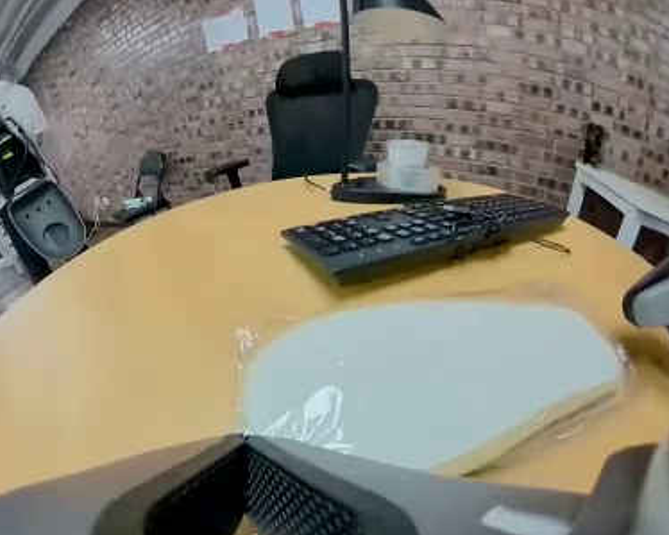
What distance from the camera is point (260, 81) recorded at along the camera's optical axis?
1.49m

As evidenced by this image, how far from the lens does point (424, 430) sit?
0.12 meters

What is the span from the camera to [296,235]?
300 millimetres

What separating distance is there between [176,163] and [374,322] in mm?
2363

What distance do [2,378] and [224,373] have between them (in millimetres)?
239

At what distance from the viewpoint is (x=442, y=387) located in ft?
0.45

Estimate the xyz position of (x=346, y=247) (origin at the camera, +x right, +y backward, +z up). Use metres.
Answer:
(0.011, -0.261, 0.018)

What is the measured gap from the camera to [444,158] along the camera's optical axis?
1.47m

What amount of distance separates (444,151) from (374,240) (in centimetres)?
143.4

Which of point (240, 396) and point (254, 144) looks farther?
point (254, 144)

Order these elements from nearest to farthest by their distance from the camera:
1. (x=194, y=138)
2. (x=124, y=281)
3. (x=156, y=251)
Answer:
1. (x=124, y=281)
2. (x=156, y=251)
3. (x=194, y=138)

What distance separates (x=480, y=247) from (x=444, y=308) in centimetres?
17.0

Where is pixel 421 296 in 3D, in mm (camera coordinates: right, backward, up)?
(77, -248, -24)

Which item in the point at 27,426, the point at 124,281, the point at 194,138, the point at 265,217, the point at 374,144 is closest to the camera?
the point at 27,426

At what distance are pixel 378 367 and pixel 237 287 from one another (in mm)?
164

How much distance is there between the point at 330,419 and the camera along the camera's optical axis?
0.12 meters

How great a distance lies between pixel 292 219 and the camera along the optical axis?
0.41m

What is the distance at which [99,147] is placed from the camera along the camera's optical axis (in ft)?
6.71

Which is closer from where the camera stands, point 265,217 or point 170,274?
point 170,274

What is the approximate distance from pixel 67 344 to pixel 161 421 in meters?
0.15

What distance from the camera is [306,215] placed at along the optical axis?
42.1cm

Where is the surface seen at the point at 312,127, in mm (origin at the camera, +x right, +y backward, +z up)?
(-74, -1204, 634)
